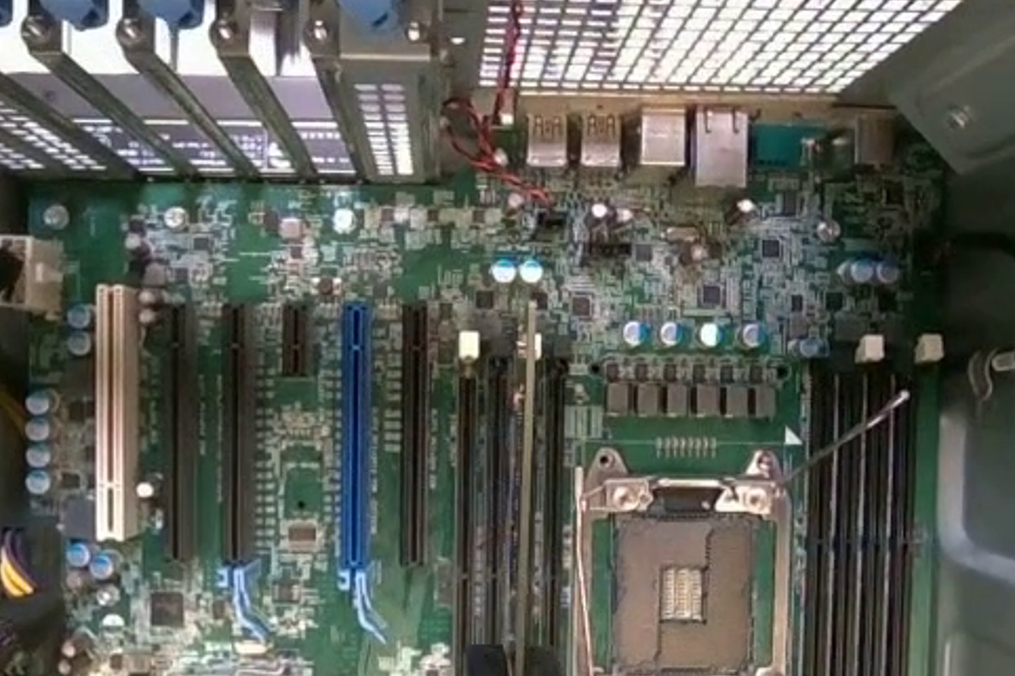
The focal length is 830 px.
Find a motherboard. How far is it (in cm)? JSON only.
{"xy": [359, 430], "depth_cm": 28.2}
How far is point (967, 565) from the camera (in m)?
0.282
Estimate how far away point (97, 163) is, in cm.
26.7
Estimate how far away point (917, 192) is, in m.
0.293
